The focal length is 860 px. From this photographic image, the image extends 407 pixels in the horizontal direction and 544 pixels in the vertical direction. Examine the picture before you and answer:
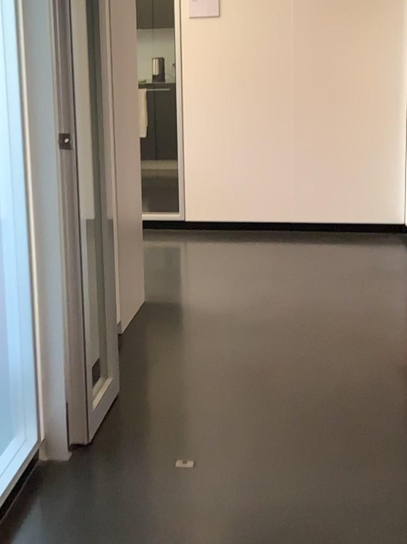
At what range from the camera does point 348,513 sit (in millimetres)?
2623

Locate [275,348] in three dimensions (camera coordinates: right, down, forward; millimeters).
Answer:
(316, 333, 3879)

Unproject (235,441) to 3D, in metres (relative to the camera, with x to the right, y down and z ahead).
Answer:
(0.11, 0.58, 3.05)

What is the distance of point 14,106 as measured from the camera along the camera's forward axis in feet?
8.54

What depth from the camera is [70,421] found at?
9.81ft

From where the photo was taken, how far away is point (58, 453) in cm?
293

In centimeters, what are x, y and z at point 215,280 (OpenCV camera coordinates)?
(7, 4, 491)

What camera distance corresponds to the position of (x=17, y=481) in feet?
8.91

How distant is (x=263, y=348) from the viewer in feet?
12.7

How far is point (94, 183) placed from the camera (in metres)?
3.13

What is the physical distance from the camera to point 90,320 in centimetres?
317

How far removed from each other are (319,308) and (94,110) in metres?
1.80

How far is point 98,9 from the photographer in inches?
125
